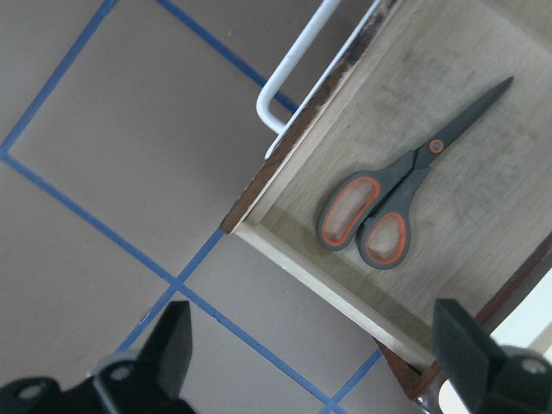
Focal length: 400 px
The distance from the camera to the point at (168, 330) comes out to 0.116 metres.
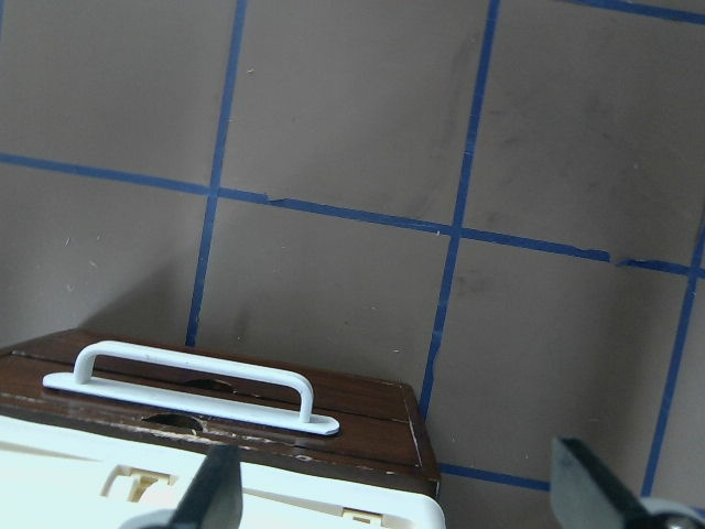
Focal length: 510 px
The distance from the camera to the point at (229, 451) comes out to 0.139 metres.
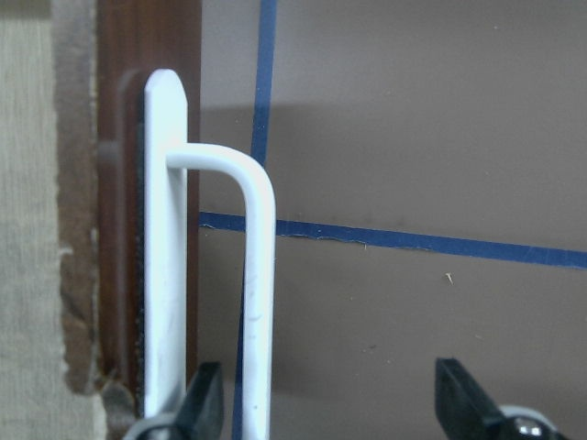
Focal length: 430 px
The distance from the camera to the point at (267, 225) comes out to 0.122 metres.
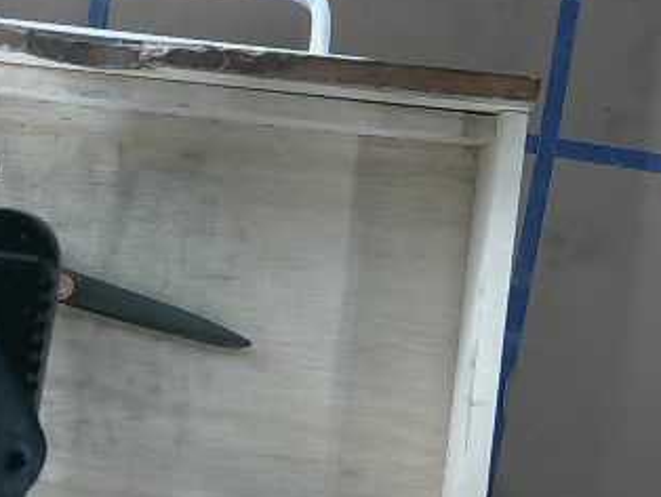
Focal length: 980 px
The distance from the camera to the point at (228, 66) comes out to 0.335 metres.
